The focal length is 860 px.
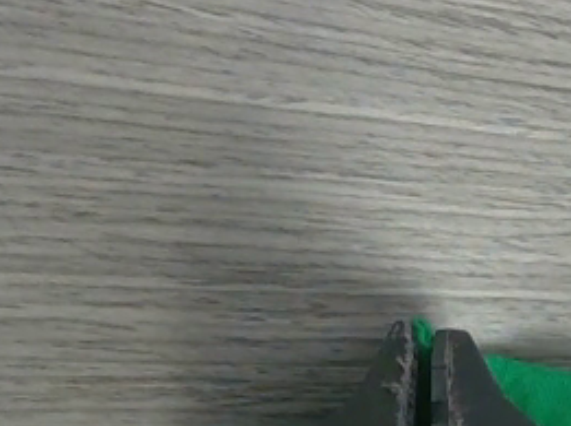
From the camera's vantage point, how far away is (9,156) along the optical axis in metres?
0.136

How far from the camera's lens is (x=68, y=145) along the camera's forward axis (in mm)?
138

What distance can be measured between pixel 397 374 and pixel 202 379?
38mm

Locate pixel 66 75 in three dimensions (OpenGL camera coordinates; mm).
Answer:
(-32, 21, -138)

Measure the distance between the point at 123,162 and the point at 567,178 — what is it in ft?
0.259

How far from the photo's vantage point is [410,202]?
15.0 centimetres

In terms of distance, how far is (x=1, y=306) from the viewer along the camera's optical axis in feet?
0.450

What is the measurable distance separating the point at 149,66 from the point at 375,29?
37 millimetres

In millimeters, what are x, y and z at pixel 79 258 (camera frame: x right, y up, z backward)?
(-31, -7, -139)

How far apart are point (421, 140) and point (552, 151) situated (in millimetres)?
26

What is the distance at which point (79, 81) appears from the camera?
0.452ft

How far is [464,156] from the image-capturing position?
15.1 centimetres

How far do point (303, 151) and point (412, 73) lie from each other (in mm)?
24

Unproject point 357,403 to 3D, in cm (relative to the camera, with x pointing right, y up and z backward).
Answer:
(0.9, -2.4, -10.7)

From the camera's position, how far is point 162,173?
141 mm

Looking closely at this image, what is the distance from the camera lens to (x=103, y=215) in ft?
0.458

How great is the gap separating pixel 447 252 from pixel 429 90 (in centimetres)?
2.9

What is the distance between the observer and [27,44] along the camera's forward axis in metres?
0.136
